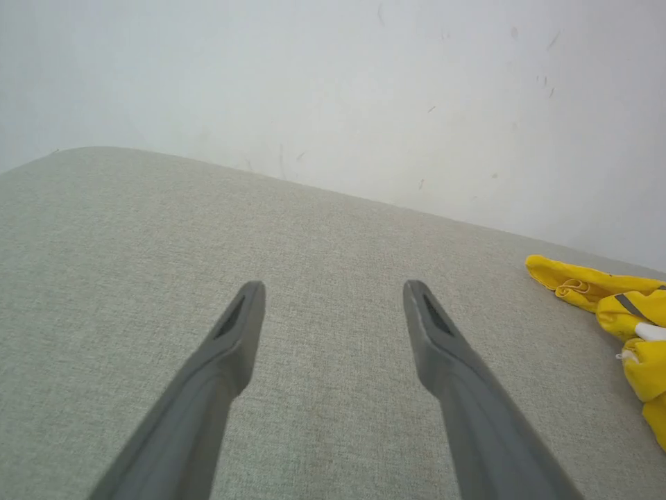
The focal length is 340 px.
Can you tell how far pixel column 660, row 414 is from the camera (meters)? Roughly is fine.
It's about 0.21 m away.
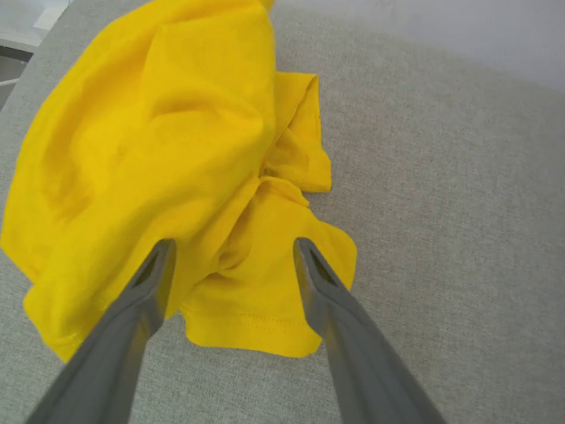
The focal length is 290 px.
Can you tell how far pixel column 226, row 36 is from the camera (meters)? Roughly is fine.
It's about 0.14 m away.
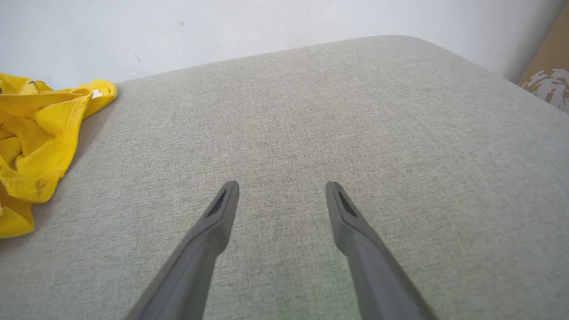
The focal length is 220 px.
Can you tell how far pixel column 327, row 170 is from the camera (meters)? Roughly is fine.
It's about 0.15 m away.
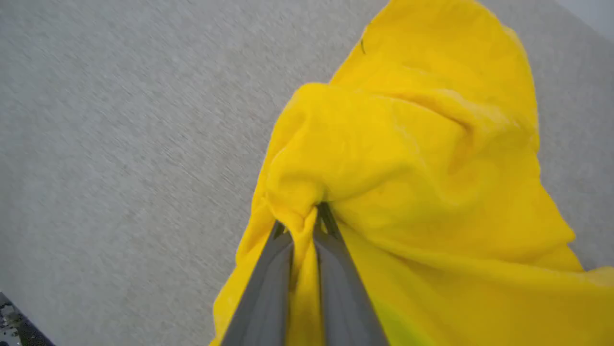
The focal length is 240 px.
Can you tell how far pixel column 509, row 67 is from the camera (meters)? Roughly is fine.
It's about 0.15 m away.
